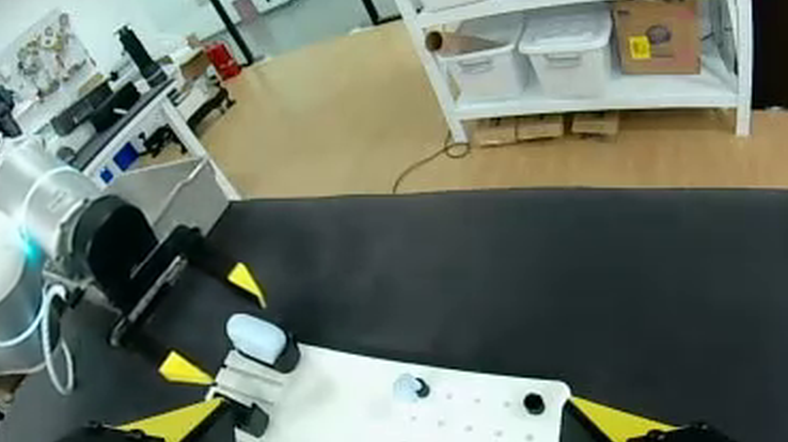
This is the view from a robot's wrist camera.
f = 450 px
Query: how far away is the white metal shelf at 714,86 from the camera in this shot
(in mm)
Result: 1272 millimeters
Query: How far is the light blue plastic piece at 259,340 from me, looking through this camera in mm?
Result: 322 millimeters
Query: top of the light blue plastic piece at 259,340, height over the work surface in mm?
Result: 60 millimeters
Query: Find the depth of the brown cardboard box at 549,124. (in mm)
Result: 1640 millimeters
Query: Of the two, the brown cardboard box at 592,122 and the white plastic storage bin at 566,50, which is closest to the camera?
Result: the white plastic storage bin
